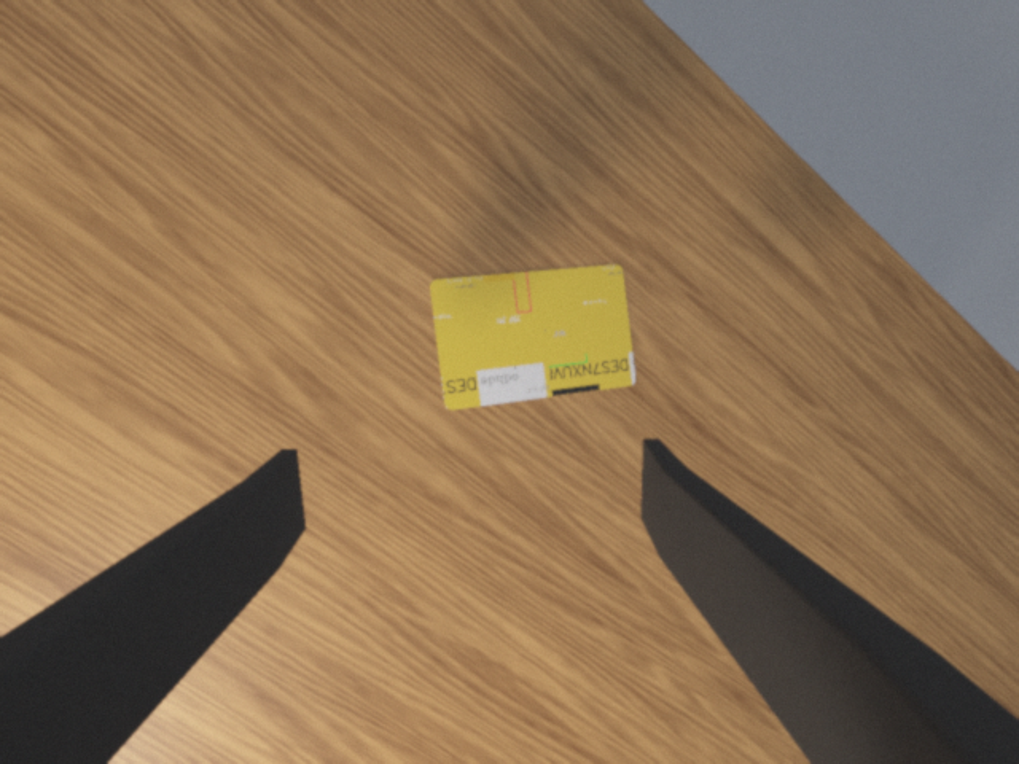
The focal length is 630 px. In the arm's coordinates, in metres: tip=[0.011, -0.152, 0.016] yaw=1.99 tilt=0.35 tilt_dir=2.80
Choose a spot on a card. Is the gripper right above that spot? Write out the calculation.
Card: pixel (532, 335)
Where the gripper would land: (426, 451)
Error right in the image: about 0.045 m
Error up in the image: about 0.048 m
Image right, in the arm's axes = (cos(yaw), sin(yaw)) = (cos(1.99), sin(1.99)) = (-0.407, 0.913)
Image up, in the arm's axes = (-sin(yaw), cos(yaw)) = (-0.913, -0.407)
Move = error right * image right + error up * image up = 0.045 * (-0.407, 0.913) + 0.048 * (-0.913, -0.407) = (-0.062, 0.022) m
Target = tip + move = (0.011, -0.152) + (-0.062, 0.022) = (-0.051, -0.130) m
Length of the move = sqrt((-0.062)^2 + 0.022^2) = 0.066 m
Lined up (within 0.02 m)? 0.066 >= 0.02, so no
